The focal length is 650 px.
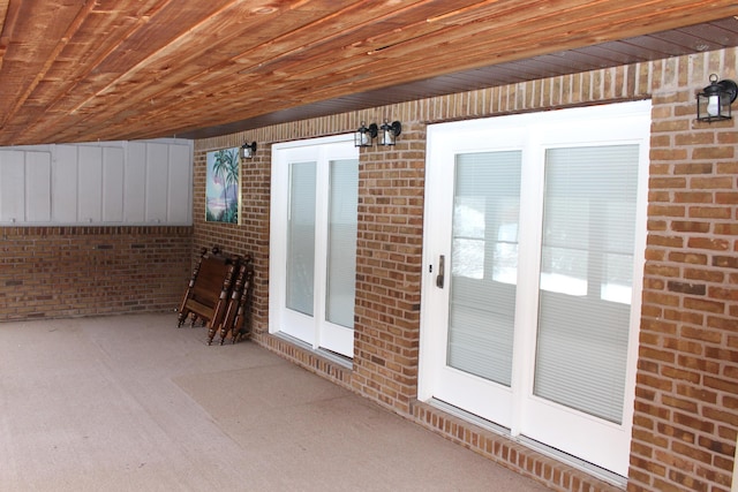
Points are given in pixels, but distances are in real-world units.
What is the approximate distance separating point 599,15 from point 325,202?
4348mm

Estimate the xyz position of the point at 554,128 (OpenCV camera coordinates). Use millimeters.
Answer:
(1139, -724, 3982)

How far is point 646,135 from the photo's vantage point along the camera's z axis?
347 centimetres

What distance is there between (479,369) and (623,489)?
1339mm

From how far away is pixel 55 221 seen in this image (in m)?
8.46

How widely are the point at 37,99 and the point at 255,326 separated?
4151 mm

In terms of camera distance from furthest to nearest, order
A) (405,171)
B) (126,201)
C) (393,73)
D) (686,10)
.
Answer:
1. (126,201)
2. (405,171)
3. (393,73)
4. (686,10)

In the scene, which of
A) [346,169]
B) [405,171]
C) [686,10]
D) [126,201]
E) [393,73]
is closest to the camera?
[686,10]

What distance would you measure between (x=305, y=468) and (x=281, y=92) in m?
2.29

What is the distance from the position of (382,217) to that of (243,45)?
9.52ft

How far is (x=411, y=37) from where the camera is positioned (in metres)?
2.39

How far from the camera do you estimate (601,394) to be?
3.75 m

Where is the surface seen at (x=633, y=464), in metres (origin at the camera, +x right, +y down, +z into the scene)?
(1.38, 1.14, 3.36)

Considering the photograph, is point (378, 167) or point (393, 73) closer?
point (393, 73)

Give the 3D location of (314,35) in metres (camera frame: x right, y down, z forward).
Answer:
(-0.20, -0.75, 2.30)

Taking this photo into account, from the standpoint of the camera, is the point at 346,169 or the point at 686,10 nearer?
the point at 686,10

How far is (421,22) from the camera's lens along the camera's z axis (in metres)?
2.15

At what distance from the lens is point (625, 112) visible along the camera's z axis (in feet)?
11.7

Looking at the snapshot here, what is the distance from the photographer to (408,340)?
490 centimetres

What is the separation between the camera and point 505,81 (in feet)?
12.7

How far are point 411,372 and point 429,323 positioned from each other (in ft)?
1.32

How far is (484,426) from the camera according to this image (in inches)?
172

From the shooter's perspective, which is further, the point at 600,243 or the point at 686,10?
the point at 600,243
